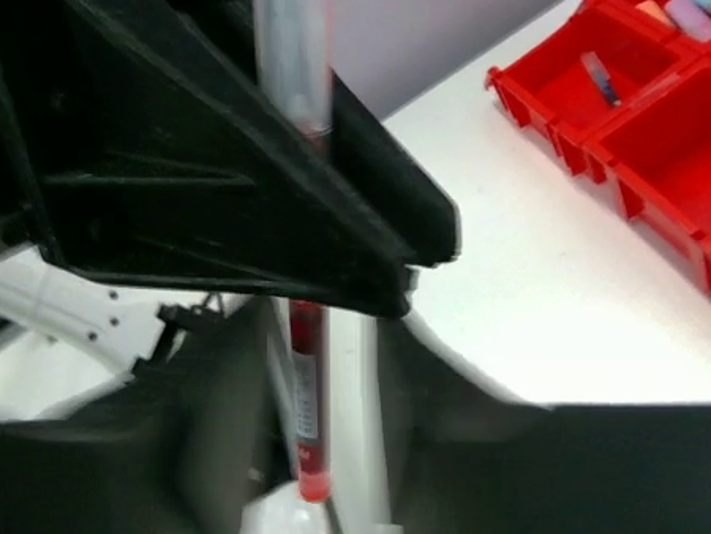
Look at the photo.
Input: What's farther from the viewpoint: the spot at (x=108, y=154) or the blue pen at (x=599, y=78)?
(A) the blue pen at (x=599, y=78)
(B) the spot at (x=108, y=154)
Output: (A)
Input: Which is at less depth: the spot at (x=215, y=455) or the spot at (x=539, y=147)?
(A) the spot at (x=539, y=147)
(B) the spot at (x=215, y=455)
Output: (B)
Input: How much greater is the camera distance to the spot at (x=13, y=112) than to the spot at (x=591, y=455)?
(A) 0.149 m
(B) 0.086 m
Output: (B)
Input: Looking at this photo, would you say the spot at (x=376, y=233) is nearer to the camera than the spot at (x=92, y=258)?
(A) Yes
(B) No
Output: (A)
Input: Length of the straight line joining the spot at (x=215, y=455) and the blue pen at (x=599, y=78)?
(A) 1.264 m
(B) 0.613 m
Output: (B)
